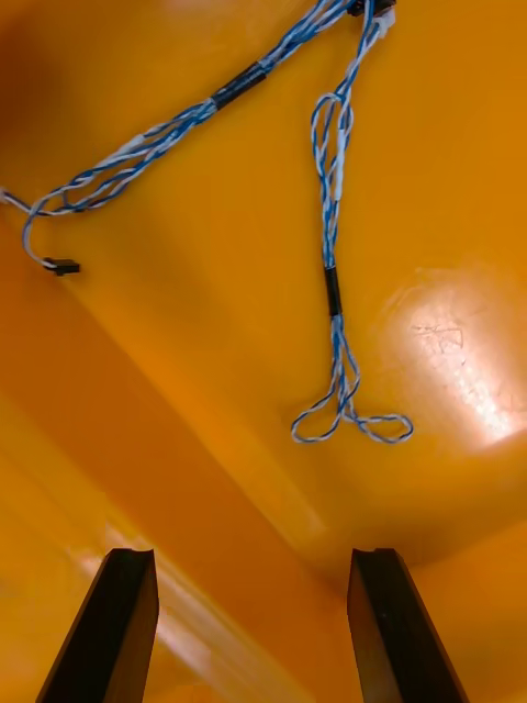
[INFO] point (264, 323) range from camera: 7.1 in
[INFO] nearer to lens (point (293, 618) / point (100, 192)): Point (100, 192)
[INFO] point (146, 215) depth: 6.4 in
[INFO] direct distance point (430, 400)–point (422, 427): 0.6 in
